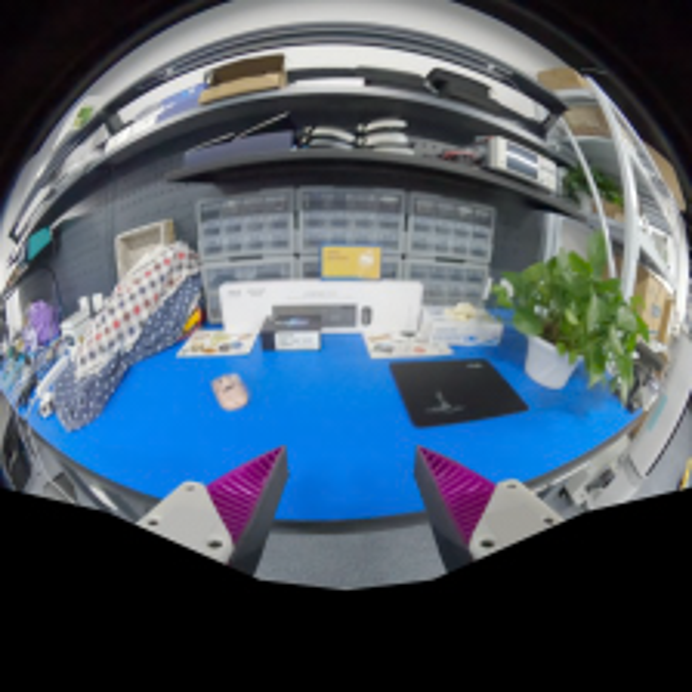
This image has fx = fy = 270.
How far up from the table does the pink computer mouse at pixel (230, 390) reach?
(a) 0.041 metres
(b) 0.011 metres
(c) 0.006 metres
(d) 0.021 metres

d

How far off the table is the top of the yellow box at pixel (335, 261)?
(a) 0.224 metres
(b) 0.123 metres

a

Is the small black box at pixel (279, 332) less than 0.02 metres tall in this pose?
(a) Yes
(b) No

b

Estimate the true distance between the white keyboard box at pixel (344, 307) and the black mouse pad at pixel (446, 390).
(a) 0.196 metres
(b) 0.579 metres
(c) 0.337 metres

c

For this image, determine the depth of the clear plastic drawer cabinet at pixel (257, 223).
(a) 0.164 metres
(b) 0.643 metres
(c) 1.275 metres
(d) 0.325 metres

b

